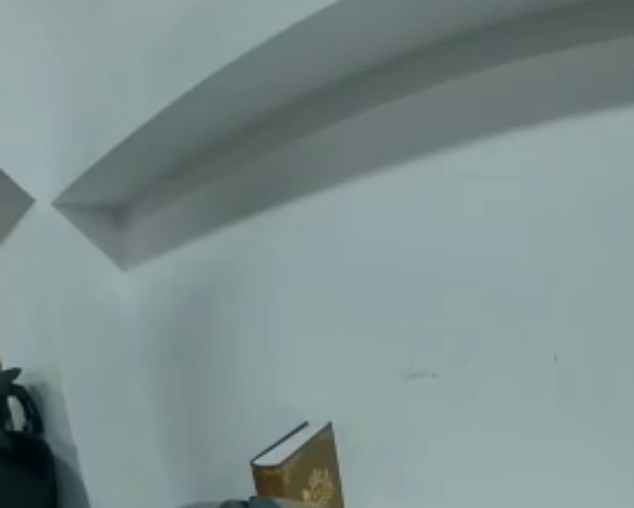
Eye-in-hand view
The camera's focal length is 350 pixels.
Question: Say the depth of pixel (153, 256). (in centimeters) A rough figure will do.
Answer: Roughly 67 cm.

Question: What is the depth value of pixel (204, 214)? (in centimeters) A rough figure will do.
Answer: Roughly 62 cm.

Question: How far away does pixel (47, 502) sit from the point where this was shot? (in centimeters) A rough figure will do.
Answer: That's 36 cm.

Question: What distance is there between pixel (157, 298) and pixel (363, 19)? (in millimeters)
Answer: I'd say 588 mm.

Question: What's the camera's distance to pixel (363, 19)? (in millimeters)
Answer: Its depth is about 399 mm.

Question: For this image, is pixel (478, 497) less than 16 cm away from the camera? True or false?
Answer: False.

